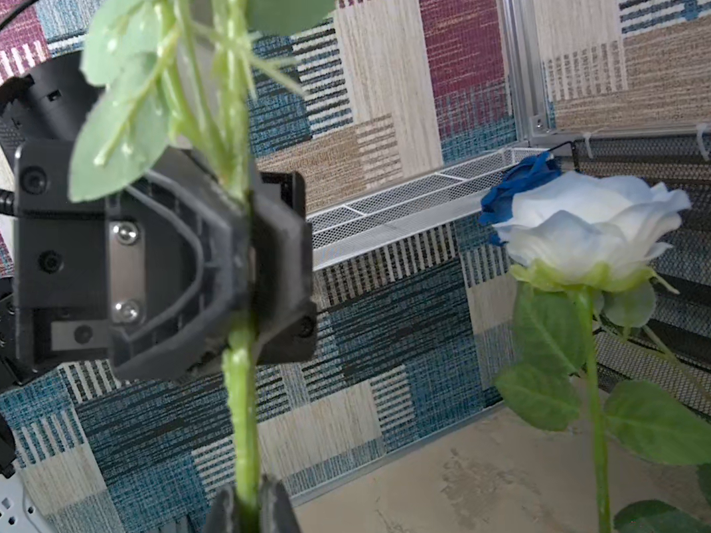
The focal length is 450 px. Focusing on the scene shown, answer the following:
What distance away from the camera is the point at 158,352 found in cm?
10.2

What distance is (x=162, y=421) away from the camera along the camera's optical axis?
669 mm

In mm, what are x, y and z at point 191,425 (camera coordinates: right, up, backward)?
(-268, -242, -691)

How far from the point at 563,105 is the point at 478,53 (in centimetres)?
14.9

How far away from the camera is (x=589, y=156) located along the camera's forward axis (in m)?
0.734

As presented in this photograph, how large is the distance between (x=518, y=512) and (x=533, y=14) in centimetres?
67.4

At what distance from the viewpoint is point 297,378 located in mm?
752

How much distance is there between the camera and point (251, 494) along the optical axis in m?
0.084

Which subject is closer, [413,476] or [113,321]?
[113,321]

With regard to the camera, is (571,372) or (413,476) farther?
(413,476)

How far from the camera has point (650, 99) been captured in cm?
67.2

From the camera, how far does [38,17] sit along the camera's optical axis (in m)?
0.492

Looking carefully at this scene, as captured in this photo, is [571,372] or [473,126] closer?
[571,372]

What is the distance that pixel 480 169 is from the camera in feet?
2.593

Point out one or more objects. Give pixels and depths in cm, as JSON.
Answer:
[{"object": "green stem", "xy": [246, 417], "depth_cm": 8.6}]

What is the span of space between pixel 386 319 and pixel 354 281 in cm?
8.9

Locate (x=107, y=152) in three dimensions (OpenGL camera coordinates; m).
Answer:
(-0.053, 0.023, -0.087)

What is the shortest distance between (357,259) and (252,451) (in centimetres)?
67.5
